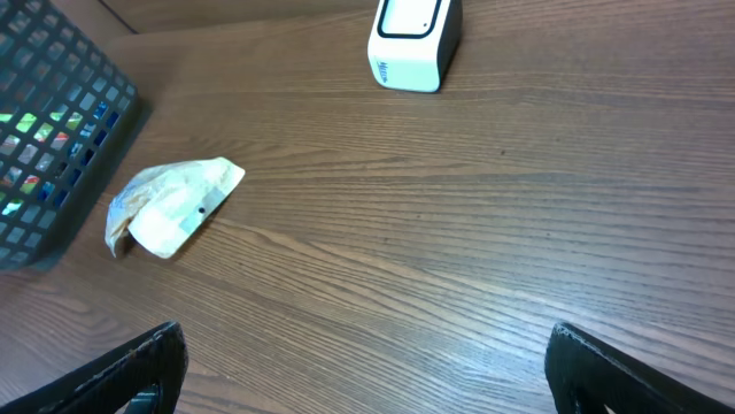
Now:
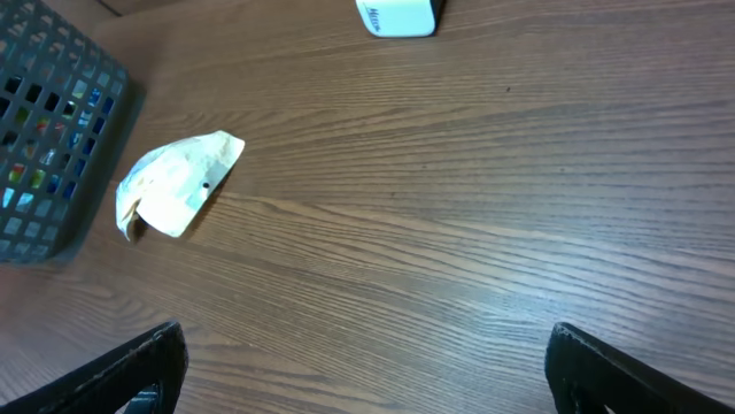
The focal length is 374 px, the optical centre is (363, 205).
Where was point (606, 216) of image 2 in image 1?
[587, 284]
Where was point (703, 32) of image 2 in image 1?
[679, 123]
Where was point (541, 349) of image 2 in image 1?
[517, 407]
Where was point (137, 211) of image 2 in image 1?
[128, 228]
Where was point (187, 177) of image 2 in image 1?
[184, 200]
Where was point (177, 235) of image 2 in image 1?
[166, 256]
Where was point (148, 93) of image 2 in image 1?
[154, 111]
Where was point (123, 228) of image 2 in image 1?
[111, 243]
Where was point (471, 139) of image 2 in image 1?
[464, 195]
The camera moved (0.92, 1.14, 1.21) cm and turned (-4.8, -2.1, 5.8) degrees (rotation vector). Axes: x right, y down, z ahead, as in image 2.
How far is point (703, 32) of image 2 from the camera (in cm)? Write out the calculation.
Match in image 1: (679, 123)
Lens distortion: small
Corrected for the turn = (679, 123) rotated by (4.8, 2.1, -5.8) degrees = (700, 52)
Shift in y = 52 - 32 = 20 px
Pixels from centre = 52 - 205 = -153 px
Depth = (focal length · move down - pixels from centre · move ahead) / shift = (374 · 1.14 - (-153) · 1.21) / 20 = (426.36 - (-185.13)) / 20 = 611.49 / 20 = 30.6 cm
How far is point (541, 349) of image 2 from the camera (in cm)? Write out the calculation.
Match in image 1: (517, 407)
Lens distortion: small
Corrected for the turn = (517, 407) rotated by (4.8, 2.1, -5.8) degrees = (545, 355)
Shift in y = 355 - 349 = 6 px, too small to triangulate
Depth by eye ≈ 28.0 cm
